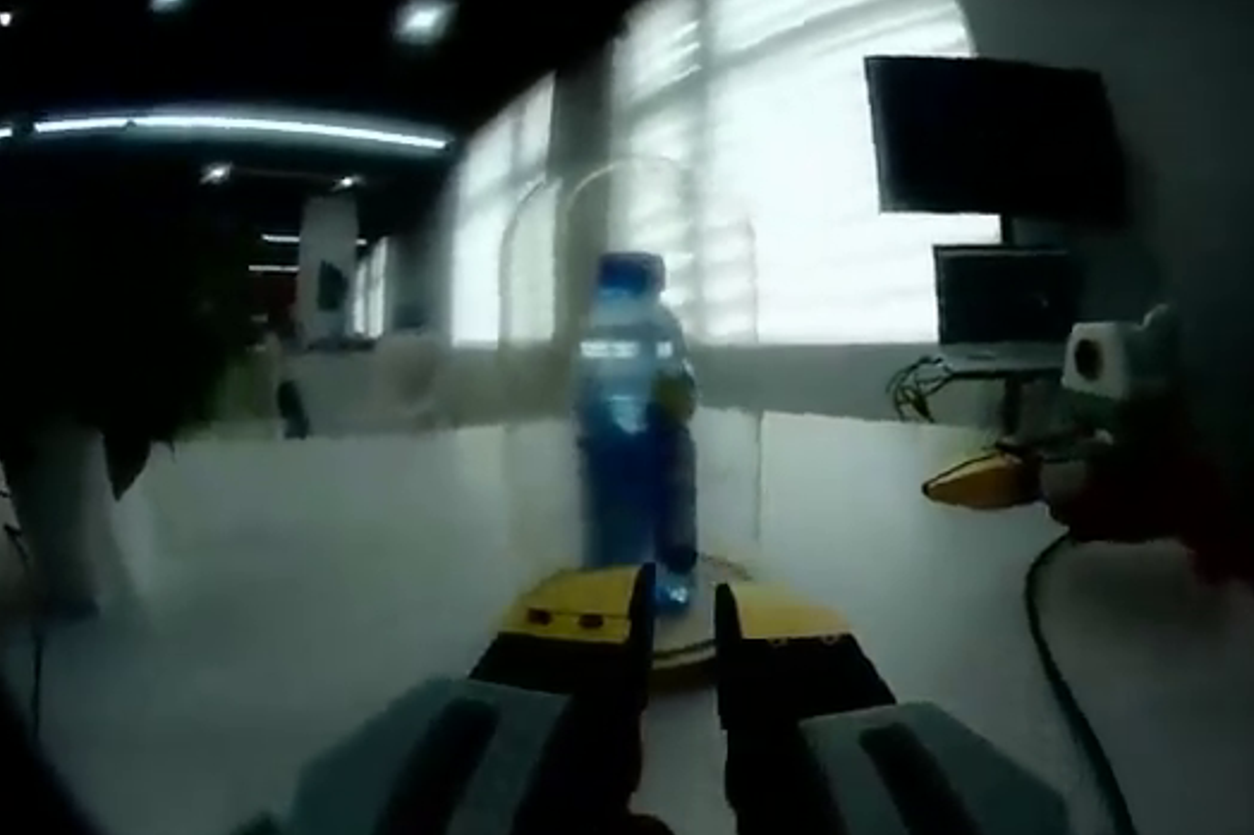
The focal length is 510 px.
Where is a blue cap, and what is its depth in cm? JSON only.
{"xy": [632, 273], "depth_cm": 27.7}
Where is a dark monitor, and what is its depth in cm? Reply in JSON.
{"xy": [979, 137], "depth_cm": 91.6}
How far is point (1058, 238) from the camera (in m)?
1.05
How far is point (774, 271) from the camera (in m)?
1.79
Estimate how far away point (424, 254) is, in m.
4.46
